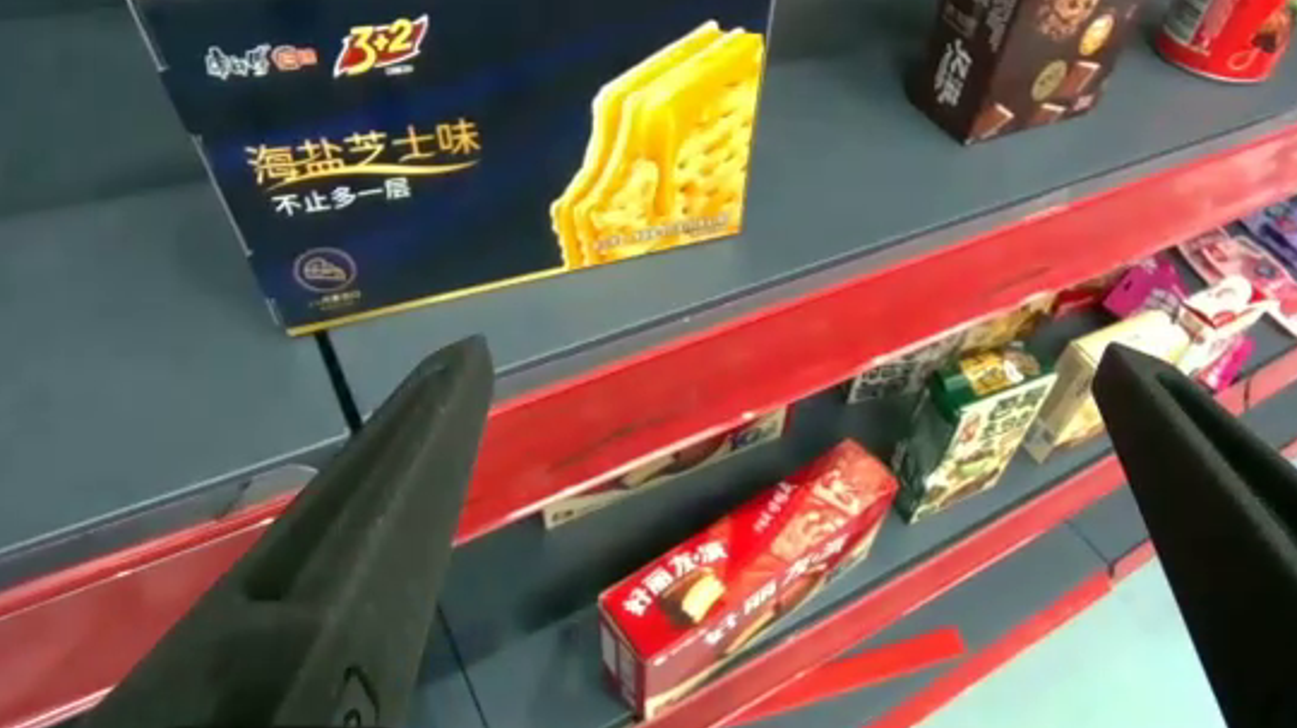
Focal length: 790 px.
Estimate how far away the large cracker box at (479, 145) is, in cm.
21.8
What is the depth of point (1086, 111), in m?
0.37
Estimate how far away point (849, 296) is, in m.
0.29
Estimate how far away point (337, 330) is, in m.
0.24
